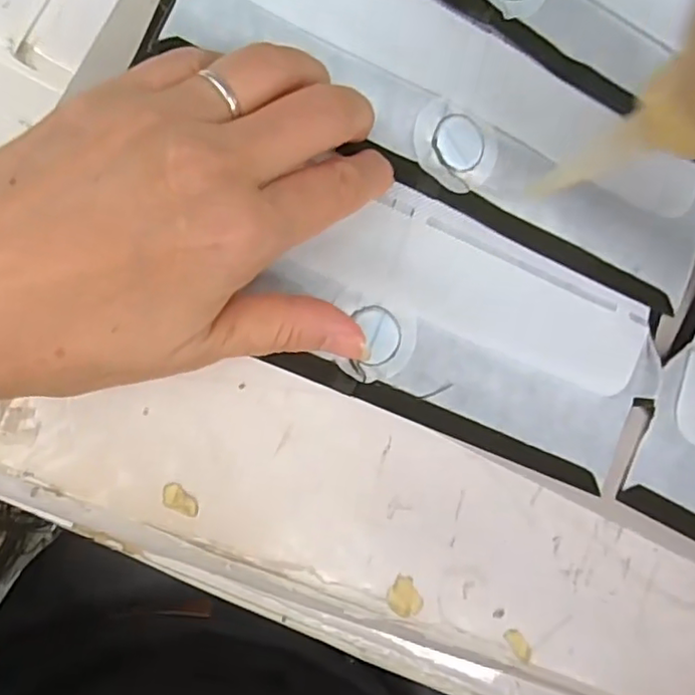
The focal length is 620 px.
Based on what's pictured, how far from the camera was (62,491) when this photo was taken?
0.204 m

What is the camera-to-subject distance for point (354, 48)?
23.3cm

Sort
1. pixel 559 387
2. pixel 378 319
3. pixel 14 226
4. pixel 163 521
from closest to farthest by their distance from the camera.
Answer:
pixel 14 226
pixel 163 521
pixel 378 319
pixel 559 387

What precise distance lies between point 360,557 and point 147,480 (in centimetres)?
8.4

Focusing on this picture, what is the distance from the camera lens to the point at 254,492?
0.224 metres

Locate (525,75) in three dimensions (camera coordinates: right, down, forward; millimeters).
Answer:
(71, -110, 254)

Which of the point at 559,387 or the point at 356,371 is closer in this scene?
the point at 356,371

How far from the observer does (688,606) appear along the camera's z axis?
0.277 metres

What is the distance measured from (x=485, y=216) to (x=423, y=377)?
0.069m

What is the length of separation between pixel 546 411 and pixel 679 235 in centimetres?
9.7

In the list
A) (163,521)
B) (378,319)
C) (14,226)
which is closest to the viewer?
(14,226)

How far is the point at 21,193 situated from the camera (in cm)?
15.5

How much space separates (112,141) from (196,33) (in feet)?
0.256

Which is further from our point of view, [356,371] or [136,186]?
[356,371]

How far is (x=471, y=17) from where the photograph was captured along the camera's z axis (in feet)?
0.803

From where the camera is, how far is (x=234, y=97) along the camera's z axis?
175mm

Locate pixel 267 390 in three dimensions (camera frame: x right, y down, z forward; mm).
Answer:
(-30, 16, 227)

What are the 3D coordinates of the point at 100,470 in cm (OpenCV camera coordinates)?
(-8.5, 4.2, 20.8)

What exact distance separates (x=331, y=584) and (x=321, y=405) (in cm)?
6.6

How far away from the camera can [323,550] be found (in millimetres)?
231

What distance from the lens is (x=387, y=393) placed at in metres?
0.240

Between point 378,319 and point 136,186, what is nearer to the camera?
point 136,186

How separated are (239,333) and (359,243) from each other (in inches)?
2.78
